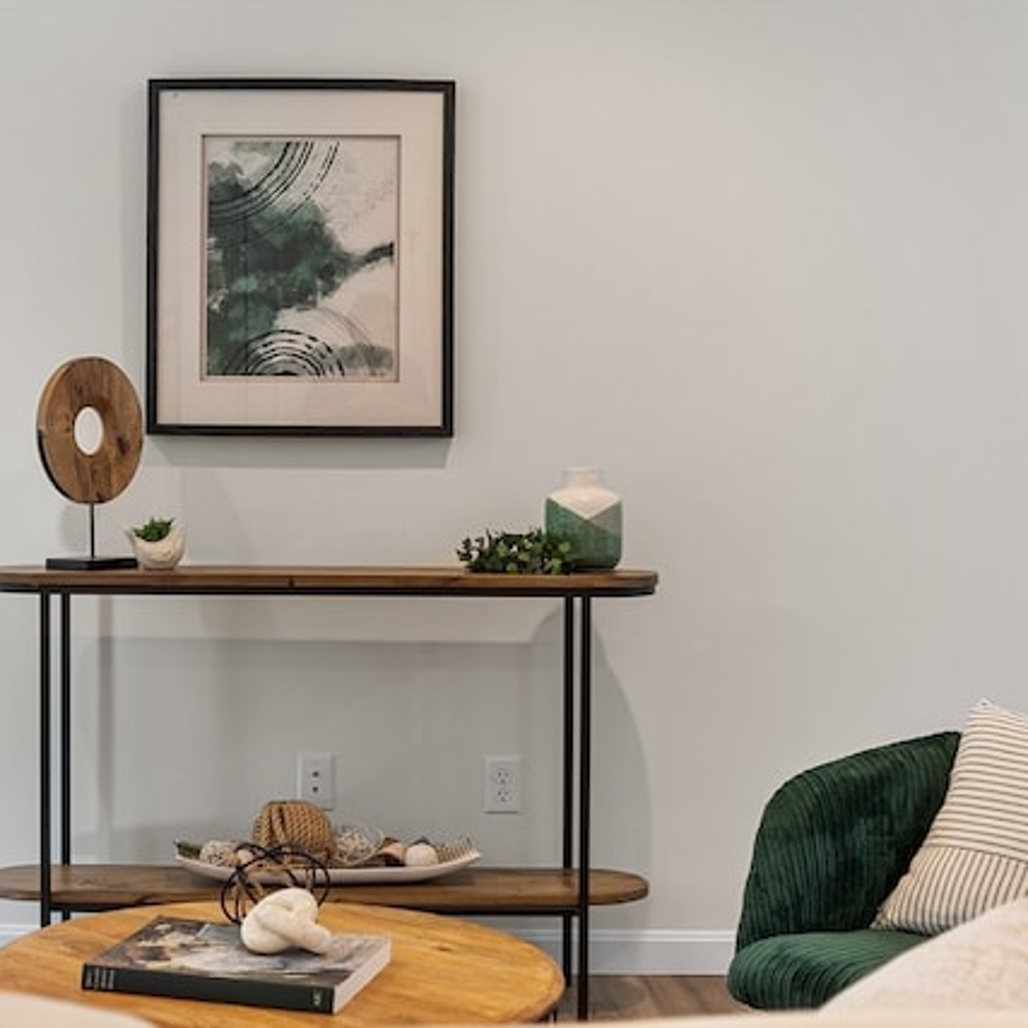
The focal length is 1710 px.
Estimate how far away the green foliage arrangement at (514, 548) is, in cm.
333.4
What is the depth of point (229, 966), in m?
2.109
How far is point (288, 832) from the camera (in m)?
3.357
